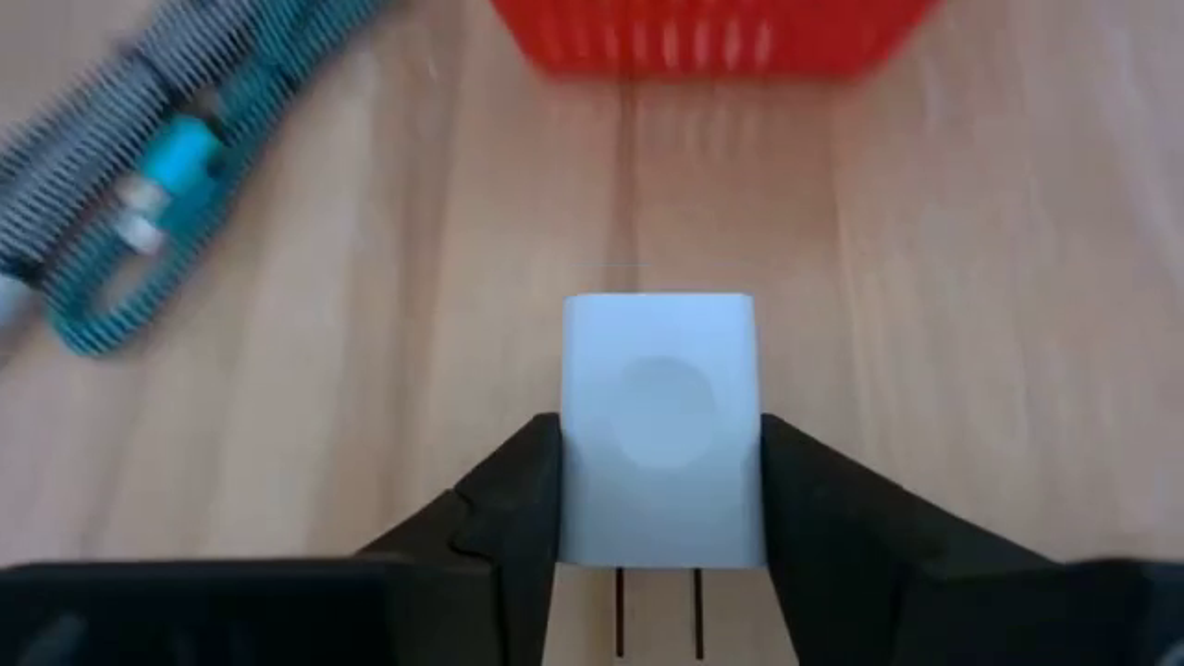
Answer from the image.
Query: distance the small white cube @ (659,415) and the red basket @ (626,37)
Roughly is fine.
Result: approx 9 centimetres
Query: Compared to 2 centimetres, is the small white cube wider? True or false?
Result: True.
Query: which of the red basket and the small white cube does the camera see from farther away
Result: The red basket is the farther one.
